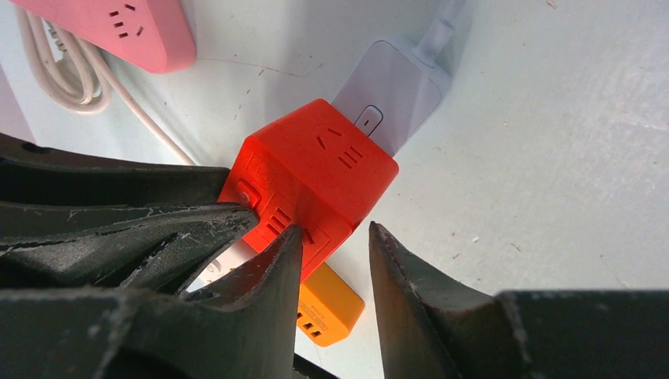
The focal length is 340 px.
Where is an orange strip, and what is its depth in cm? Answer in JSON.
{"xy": [327, 303], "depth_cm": 26.6}
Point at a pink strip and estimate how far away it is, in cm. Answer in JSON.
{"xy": [119, 27], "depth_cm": 21.6}
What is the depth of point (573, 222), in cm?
17.8
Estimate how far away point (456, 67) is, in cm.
16.9
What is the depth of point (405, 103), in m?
0.16
